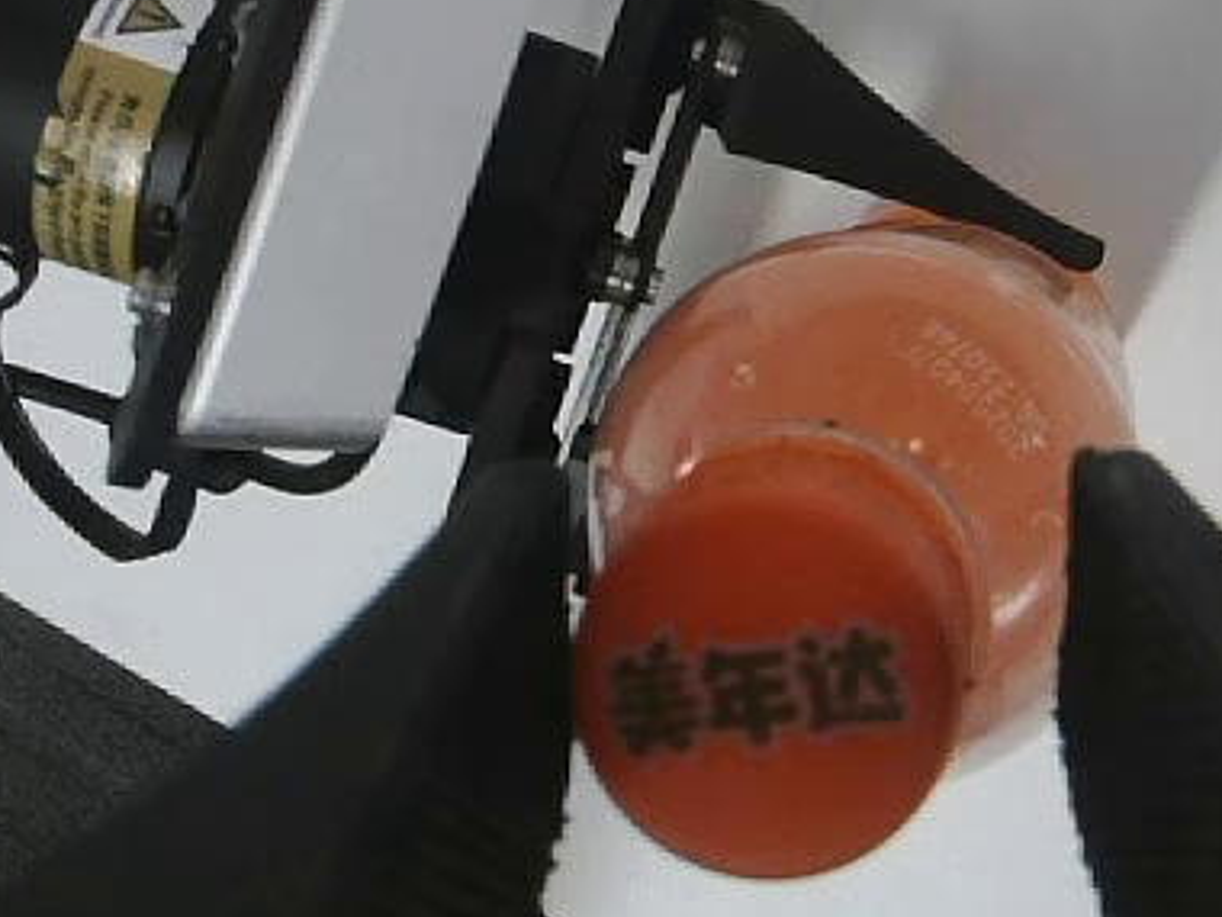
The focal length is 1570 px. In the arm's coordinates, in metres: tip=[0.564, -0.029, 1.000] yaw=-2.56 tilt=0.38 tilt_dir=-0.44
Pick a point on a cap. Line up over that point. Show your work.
Cap: at (773, 699)
Going straight down, the gripper lands at: (825, 580)
Error right in the image ≈ -0.002 m
Error up in the image ≈ -0.006 m
Image right, in the arm's axes = (cos(yaw), sin(yaw)) = (cos(-2.56), sin(-2.56)) = (-0.836, -0.549)
Image up, in the arm's axes = (-sin(yaw), cos(yaw)) = (0.549, -0.836)
Move = error right × image right + error up × image up = -0.002 × (-0.836, -0.549) + (-0.006) × (0.549, -0.836) = (-0.002, 0.006) m
Goal = tip + move = (0.564, -0.029) + (-0.002, 0.006) = (0.562, -0.023) m
Distance to move = √((-0.002)² + 0.006²) = 0.006 m
Lined up to begin with (within 0.02 m)? 0.006 < 0.02, so yes
